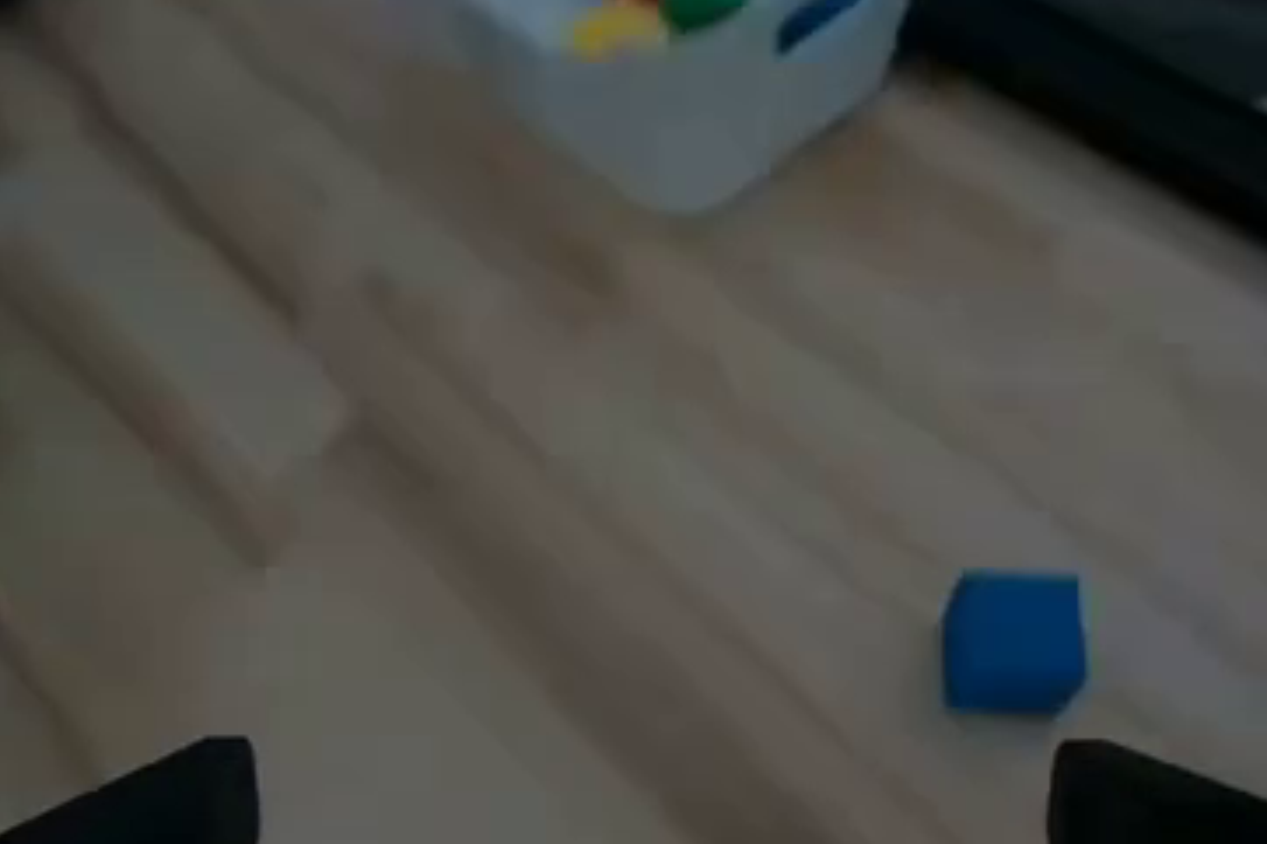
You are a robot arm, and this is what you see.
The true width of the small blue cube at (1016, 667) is 0.03 m.
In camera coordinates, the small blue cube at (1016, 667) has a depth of 0.29 m.
